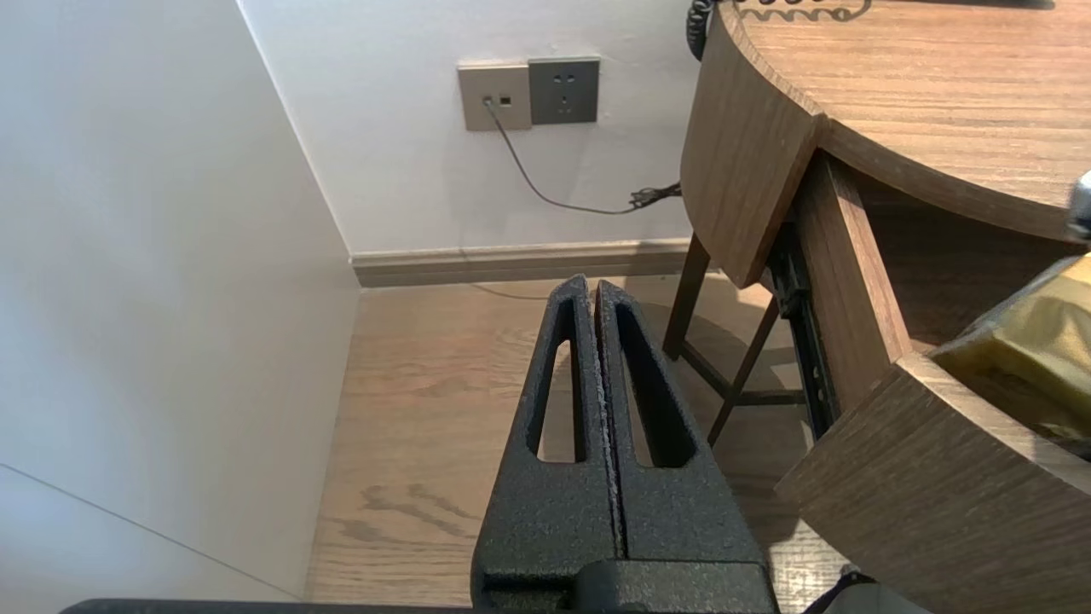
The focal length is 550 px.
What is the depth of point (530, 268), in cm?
90.7
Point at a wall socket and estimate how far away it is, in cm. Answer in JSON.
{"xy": [562, 75], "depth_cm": 64.3}
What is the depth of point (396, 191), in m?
0.777
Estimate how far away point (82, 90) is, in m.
0.373
